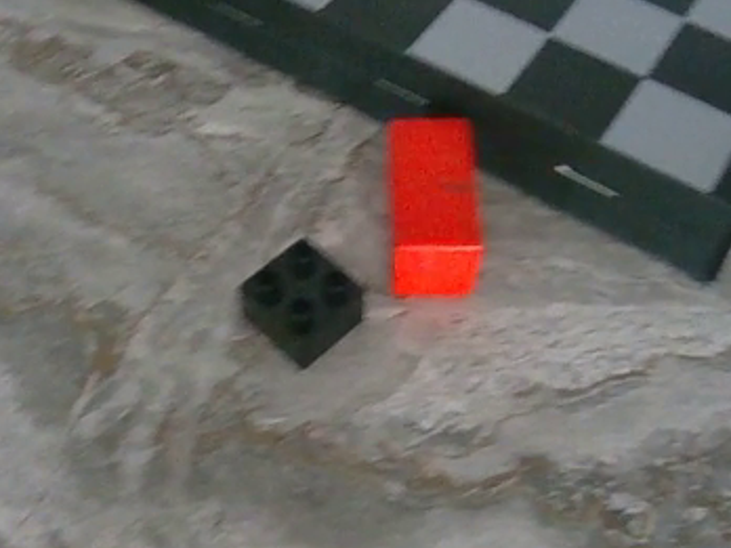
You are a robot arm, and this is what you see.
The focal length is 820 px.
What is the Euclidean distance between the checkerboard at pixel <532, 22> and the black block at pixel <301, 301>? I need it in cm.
Roughly 14.6 cm
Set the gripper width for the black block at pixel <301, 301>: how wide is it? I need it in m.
Roughly 0.036 m
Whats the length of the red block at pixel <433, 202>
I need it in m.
Roughly 0.067 m
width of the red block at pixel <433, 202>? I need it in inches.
Roughly 1.2 in
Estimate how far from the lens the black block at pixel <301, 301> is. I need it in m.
Roughly 0.276 m
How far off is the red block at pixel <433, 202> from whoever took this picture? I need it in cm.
Roughly 28.4 cm
